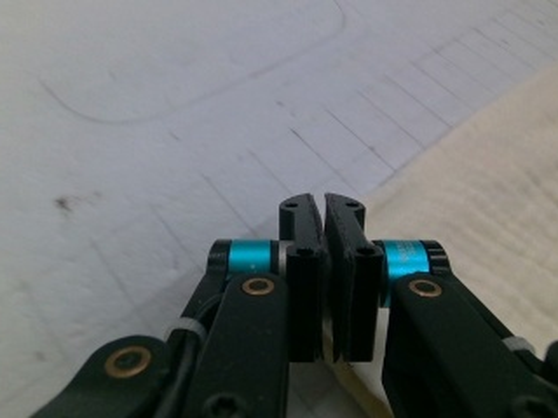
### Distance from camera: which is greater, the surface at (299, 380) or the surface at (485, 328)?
the surface at (299, 380)

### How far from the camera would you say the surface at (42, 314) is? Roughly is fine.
4in

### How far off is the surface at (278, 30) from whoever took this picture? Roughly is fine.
7in

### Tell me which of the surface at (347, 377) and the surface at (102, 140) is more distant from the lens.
the surface at (102, 140)

